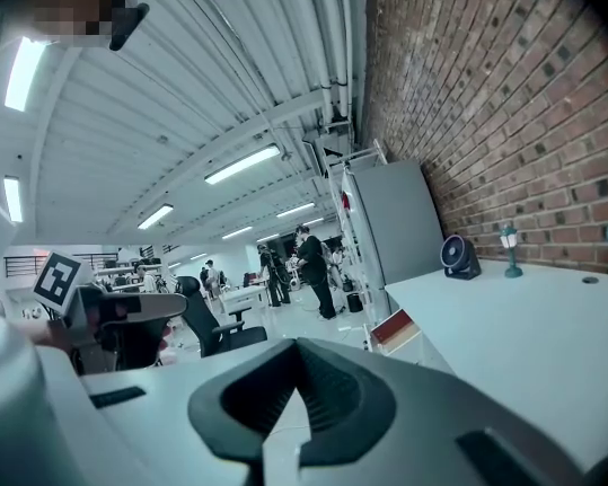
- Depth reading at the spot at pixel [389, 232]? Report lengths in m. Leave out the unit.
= 1.06
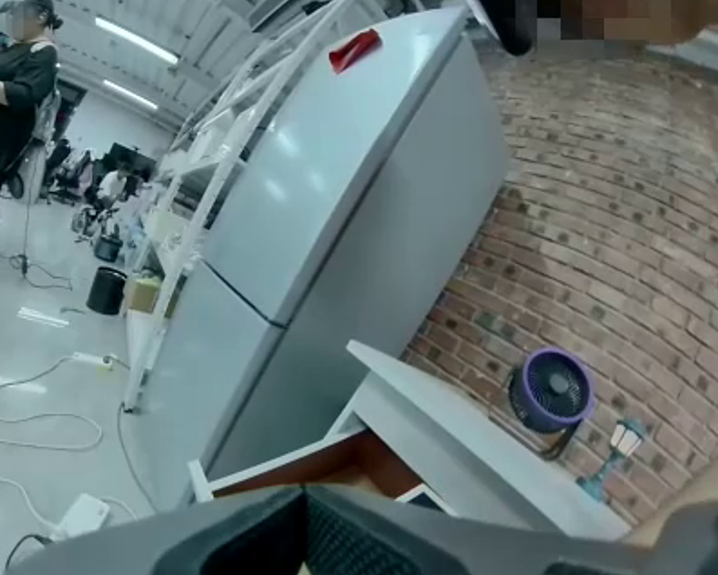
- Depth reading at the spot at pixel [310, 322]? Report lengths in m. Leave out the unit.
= 0.54
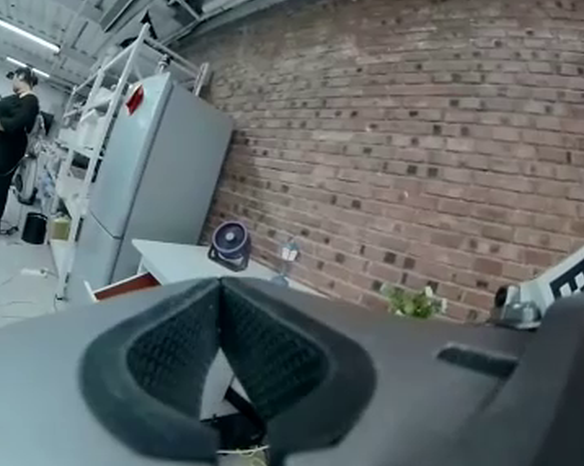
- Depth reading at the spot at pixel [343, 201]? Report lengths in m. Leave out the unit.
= 1.10
